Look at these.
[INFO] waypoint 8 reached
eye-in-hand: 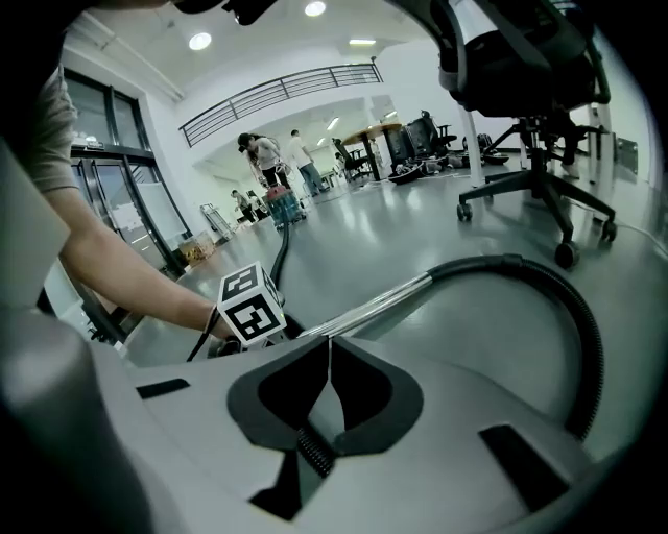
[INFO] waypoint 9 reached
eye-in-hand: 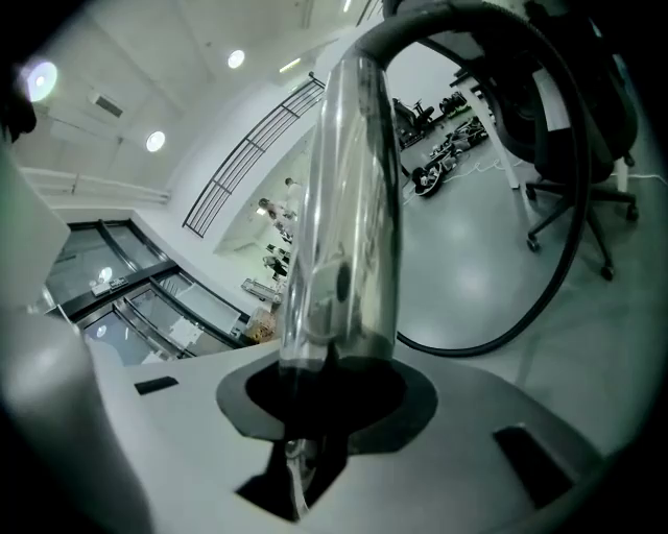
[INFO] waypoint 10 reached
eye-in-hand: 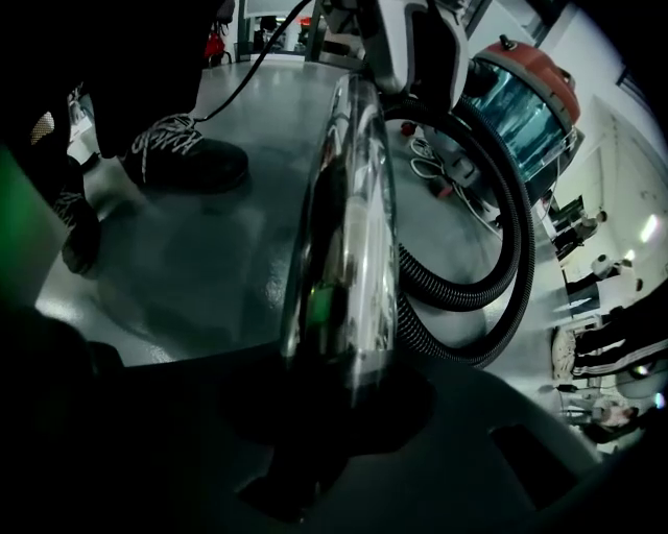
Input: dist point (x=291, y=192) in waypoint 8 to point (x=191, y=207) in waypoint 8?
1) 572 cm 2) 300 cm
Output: 2
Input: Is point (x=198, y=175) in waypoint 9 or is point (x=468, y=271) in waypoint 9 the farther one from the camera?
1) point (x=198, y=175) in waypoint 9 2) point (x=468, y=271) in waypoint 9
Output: 1
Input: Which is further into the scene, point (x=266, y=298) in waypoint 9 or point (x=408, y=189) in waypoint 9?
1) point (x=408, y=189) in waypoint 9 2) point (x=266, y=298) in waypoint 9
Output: 2
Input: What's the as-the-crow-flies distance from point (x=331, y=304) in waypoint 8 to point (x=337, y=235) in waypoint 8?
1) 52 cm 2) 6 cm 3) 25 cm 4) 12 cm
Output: 1
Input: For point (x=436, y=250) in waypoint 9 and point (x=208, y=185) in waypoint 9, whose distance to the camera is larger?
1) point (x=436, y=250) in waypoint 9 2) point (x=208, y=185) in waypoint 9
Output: 2
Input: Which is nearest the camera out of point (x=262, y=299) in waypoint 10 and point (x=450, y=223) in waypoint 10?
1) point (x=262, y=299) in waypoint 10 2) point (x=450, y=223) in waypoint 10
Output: 1
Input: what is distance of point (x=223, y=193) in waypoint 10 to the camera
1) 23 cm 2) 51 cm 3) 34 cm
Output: 1
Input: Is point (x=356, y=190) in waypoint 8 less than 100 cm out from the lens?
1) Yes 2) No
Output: 2
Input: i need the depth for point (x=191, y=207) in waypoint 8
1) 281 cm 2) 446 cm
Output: 1
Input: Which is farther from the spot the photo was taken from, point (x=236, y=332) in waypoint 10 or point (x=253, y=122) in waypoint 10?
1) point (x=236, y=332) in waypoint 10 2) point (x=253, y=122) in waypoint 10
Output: 2
